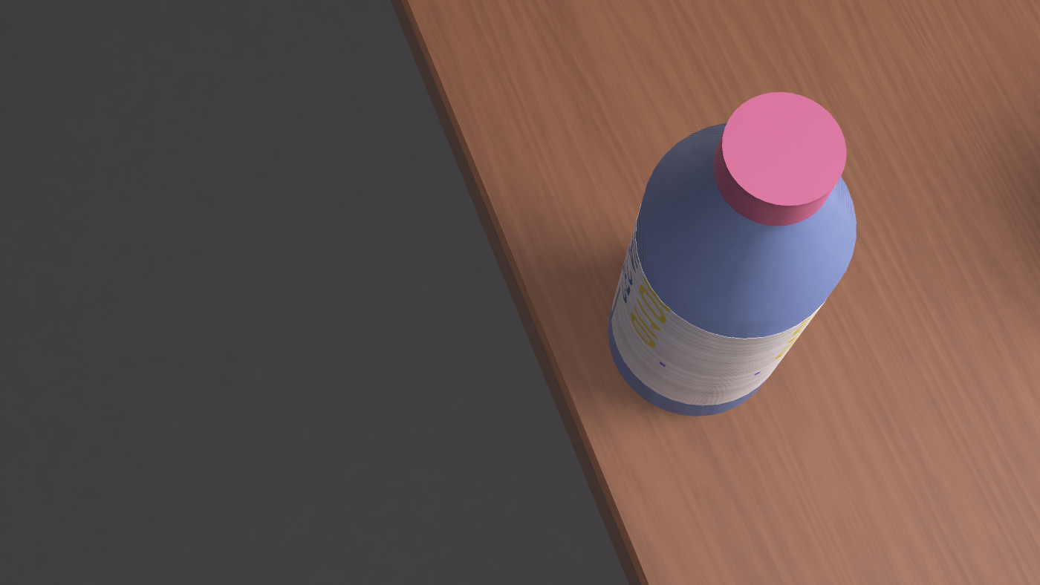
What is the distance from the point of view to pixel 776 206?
0.326 metres

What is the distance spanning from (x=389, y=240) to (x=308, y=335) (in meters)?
0.120

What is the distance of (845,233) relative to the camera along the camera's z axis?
0.364 meters

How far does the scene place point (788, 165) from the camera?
32.8 cm

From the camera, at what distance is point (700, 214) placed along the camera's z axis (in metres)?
0.351

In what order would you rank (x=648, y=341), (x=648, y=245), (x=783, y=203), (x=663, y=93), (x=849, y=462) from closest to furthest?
(x=783, y=203)
(x=648, y=245)
(x=648, y=341)
(x=849, y=462)
(x=663, y=93)

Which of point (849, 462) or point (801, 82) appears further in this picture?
point (801, 82)

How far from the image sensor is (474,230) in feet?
4.326

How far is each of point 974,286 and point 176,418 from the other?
35.87 inches

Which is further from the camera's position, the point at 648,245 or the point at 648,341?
the point at 648,341

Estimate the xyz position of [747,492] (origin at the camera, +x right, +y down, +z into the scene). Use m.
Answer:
(0.075, 0.066, 0.454)

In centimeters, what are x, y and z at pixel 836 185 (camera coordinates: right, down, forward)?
(8.3, -2.8, 35.9)

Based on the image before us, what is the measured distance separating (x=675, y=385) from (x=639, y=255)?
6.6 centimetres

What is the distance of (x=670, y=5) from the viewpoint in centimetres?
51.3

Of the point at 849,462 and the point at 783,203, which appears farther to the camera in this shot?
the point at 849,462

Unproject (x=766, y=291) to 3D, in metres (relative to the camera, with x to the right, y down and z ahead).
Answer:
(0.064, 0.000, 0.356)

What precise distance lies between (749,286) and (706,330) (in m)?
0.027

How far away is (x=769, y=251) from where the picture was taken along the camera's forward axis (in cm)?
34.7

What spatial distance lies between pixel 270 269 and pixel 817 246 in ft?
3.275

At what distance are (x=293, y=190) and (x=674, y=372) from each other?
0.952 meters

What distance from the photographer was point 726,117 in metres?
0.498

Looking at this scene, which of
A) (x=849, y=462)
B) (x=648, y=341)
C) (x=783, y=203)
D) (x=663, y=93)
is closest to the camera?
(x=783, y=203)

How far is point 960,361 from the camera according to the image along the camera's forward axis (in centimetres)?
47.0
